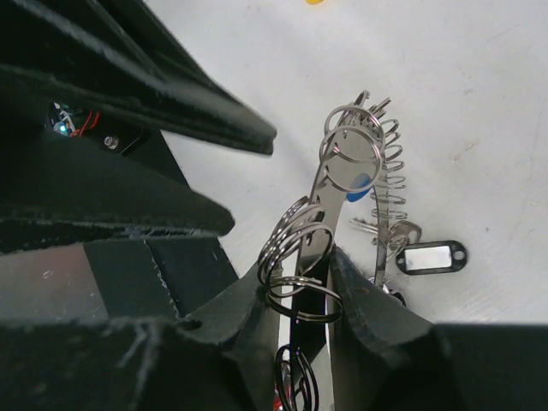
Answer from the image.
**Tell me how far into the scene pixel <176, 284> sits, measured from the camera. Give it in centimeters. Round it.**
33 centimeters

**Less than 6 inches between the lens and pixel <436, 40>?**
nope

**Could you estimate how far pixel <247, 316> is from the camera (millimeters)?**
79 millimeters

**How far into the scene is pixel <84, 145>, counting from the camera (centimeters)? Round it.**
14 centimeters

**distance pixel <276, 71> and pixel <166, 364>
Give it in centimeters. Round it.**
32 centimeters

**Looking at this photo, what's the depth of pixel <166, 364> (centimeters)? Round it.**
4 centimeters

